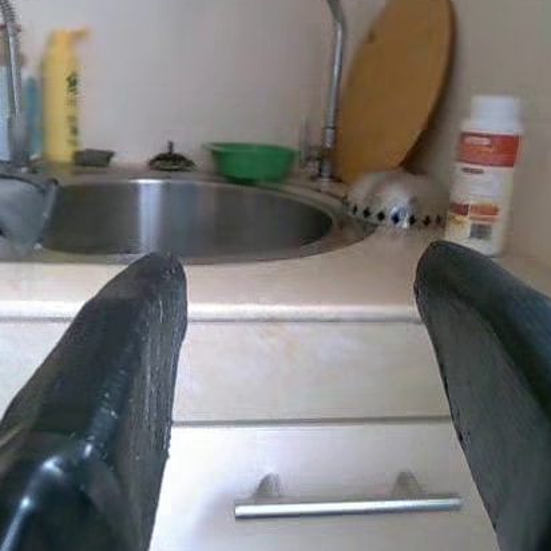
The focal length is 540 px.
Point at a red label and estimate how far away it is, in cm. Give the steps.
Location: (490, 149)
Opposite edges: (461, 148), (518, 152)
Span in pixels = sqrt((518 - 461)^2 + (152 - 148)^2) = 57 px
Physical span ≈ 4.5 cm
Distance = focal length * physical span / span in pixels = 540 * 4.5 / 57 = 42.6 cm
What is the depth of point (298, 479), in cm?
36.8
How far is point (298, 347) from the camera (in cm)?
33.8
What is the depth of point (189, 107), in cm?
87.6
